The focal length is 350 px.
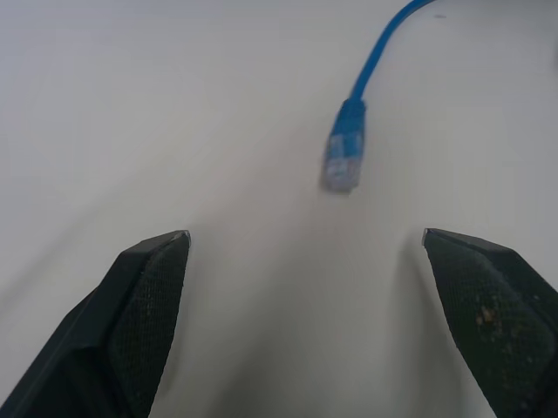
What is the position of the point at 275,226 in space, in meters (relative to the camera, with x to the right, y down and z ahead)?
(-0.001, 0.006, 0.123)

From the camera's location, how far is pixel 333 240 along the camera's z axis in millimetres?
120

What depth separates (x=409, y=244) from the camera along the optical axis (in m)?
0.119

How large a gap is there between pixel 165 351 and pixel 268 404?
34 mm

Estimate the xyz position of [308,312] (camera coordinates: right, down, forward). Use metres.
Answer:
(0.009, 0.032, 0.108)

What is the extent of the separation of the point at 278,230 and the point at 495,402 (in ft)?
0.251

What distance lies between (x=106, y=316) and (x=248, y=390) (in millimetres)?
51

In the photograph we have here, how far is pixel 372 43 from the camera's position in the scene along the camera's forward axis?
0.167 meters

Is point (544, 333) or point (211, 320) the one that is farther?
point (211, 320)

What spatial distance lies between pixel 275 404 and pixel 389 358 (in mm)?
36

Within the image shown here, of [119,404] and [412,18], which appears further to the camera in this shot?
[412,18]

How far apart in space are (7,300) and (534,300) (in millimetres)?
143

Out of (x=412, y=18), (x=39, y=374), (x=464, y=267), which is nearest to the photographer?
(x=39, y=374)

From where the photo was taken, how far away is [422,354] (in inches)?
3.99

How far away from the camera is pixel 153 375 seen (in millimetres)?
74

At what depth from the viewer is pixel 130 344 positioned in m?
0.064

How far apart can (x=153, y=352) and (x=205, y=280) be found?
38 mm

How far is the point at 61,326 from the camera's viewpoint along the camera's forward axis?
61mm

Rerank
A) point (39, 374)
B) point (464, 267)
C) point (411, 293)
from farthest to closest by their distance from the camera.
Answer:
point (411, 293) → point (464, 267) → point (39, 374)

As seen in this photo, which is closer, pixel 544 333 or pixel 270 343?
pixel 544 333

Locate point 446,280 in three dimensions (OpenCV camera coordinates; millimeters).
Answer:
(43, 18, 88)

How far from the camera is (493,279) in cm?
6.8

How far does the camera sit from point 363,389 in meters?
0.097
